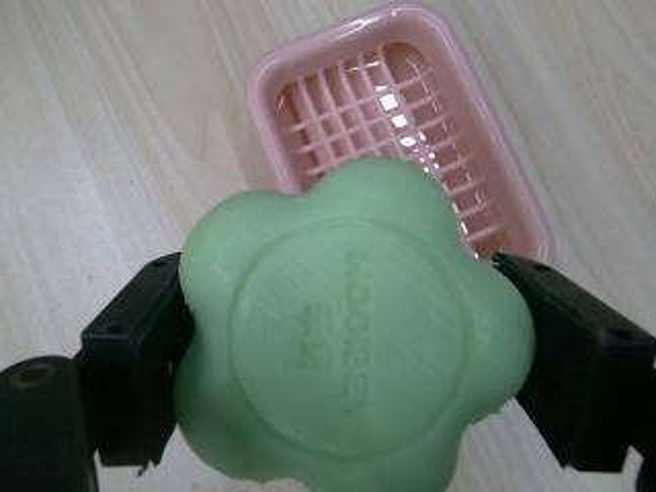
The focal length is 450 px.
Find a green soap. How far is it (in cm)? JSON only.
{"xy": [361, 349], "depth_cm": 6.8}
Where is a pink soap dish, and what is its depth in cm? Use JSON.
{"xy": [367, 89], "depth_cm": 17.8}
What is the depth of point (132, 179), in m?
0.20
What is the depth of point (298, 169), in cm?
16.6
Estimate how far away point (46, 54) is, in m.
0.21
